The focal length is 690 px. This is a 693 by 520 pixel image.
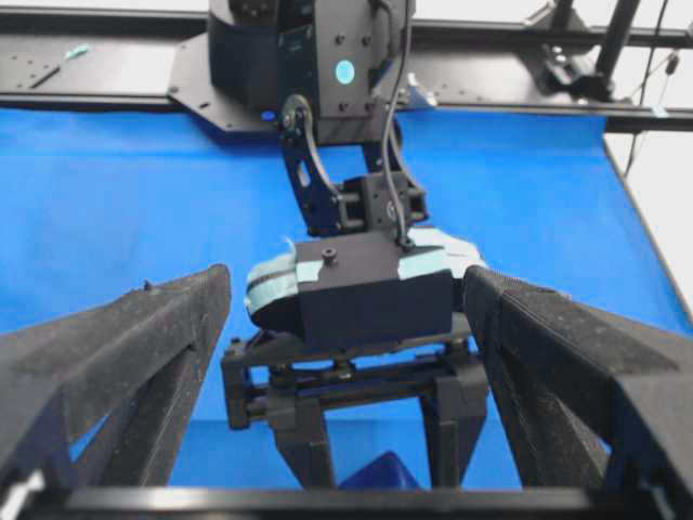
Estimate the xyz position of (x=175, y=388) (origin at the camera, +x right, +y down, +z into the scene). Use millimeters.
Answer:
(-32, 26, 137)

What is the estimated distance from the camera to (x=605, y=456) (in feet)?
0.402

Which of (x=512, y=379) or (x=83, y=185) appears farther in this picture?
(x=83, y=185)

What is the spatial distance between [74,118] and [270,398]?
44.3cm

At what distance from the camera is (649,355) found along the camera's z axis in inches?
3.88

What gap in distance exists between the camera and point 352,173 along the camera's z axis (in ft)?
1.997

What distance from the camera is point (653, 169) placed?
25.19 inches

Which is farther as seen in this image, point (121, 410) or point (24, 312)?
point (24, 312)

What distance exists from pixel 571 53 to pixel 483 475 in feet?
1.774

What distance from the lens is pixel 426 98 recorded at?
2.125 ft

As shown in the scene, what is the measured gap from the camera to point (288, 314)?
258 millimetres

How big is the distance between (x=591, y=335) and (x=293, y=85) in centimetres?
23.3

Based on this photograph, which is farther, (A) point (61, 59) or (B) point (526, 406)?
(A) point (61, 59)

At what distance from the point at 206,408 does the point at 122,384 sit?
1.143 feet

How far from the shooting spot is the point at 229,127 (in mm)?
608

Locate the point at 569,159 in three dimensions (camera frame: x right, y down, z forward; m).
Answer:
(0.219, -0.089, 0.643)

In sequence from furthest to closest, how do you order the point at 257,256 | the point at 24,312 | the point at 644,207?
the point at 644,207, the point at 257,256, the point at 24,312

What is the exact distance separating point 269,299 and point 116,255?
0.313m

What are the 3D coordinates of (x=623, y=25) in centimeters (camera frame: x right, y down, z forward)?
(29.4, -23.4, 70.0)

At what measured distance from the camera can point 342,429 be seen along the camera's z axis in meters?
0.437

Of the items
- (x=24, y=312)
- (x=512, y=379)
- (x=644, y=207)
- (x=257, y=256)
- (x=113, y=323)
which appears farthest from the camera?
(x=644, y=207)

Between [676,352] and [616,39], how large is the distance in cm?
70.0

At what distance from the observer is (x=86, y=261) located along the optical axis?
1.719ft
